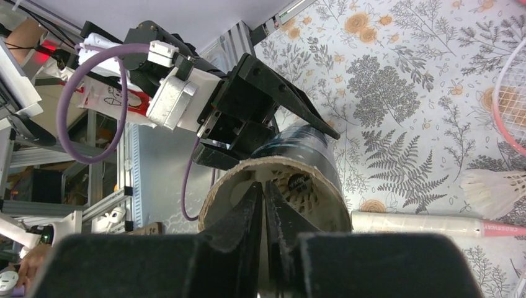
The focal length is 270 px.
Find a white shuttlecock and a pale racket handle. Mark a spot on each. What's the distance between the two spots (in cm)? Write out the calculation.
White shuttlecock: at (494, 189), depth ≈ 34.0 cm
Pale racket handle: at (455, 226), depth ≈ 35.0 cm
Offset across the image ≈ 6.6 cm
Depth offset = 35.0 - 34.0 = 1.0 cm
Distance = √(offset across the image² + depth offset²) = √(6.6² + 1.0²) = 6.7 cm
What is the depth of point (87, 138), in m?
2.46
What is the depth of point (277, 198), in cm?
10.9
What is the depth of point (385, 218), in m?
0.40
